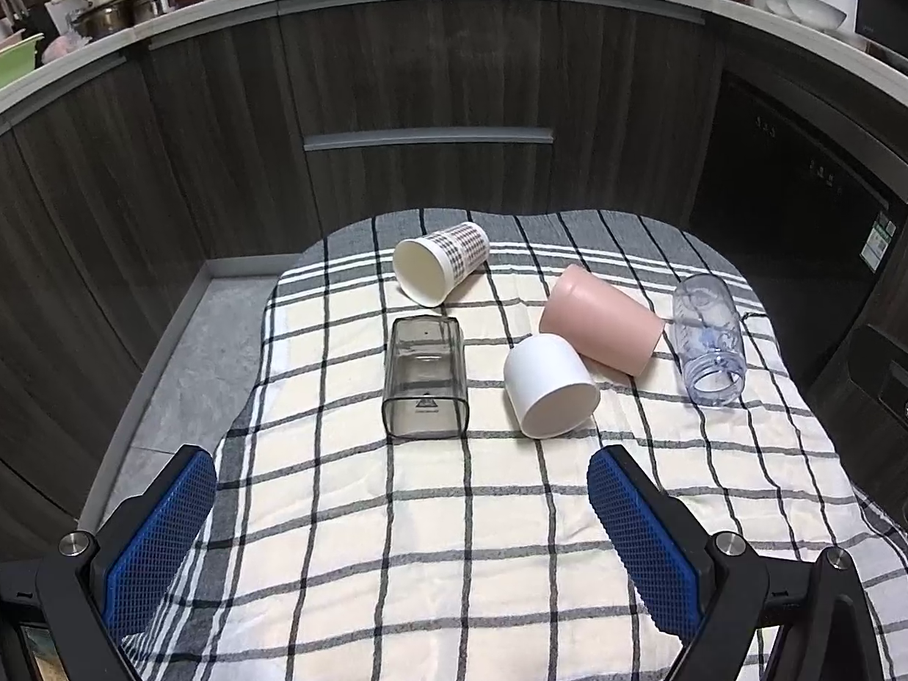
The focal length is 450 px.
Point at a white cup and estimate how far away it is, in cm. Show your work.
Position in the image: (548, 386)
Opposite edges: (510, 404), (584, 366)
Size in the image = sqrt((584 - 510)^2 + (404 - 366)^2) = 83 px
Physical size ≈ 6.4 cm
Depth = focal length * physical size / size in the image = 450 * 6.4 / 83 = 34.7 cm
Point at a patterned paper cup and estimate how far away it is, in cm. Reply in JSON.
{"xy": [439, 261], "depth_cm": 43.4}
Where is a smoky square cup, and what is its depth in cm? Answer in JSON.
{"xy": [426, 376], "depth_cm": 40.9}
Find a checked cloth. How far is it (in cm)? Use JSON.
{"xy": [407, 557], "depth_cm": 29.1}
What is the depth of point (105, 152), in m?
0.791
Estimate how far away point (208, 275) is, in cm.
131.6
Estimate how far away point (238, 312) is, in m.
1.248
